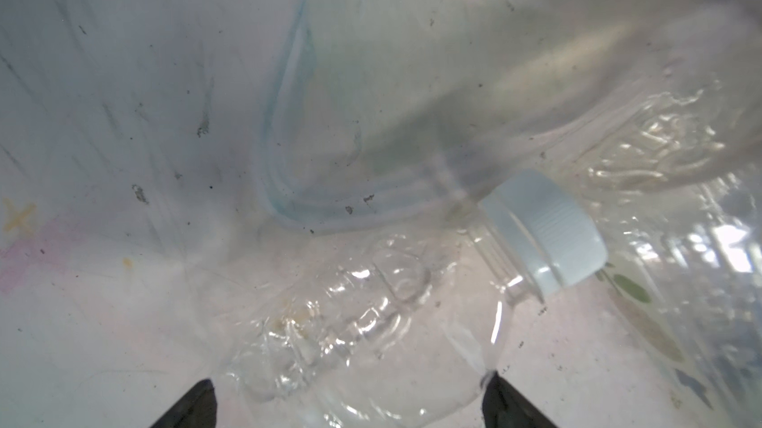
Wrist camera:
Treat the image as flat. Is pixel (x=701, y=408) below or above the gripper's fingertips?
below
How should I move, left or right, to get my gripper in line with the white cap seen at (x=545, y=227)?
right
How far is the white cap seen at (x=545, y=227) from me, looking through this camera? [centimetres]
8
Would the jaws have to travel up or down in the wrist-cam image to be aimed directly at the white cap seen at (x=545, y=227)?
up
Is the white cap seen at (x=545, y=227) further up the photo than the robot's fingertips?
yes
